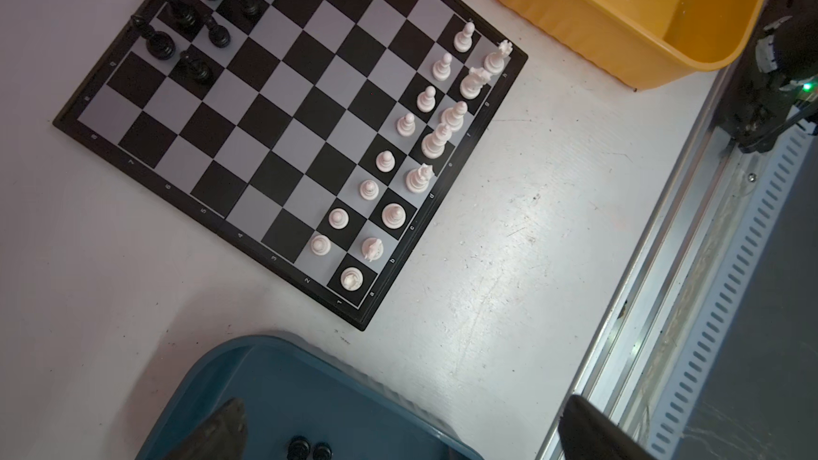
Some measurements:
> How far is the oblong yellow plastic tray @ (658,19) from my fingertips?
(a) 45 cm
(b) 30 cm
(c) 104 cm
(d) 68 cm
(a)
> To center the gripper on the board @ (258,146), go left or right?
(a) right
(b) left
(b)
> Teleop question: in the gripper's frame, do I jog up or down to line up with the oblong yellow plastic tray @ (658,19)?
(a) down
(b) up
(b)
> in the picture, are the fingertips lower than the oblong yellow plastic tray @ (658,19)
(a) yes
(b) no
(a)
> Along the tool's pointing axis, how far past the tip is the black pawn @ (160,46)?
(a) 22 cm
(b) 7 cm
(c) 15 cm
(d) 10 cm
(a)
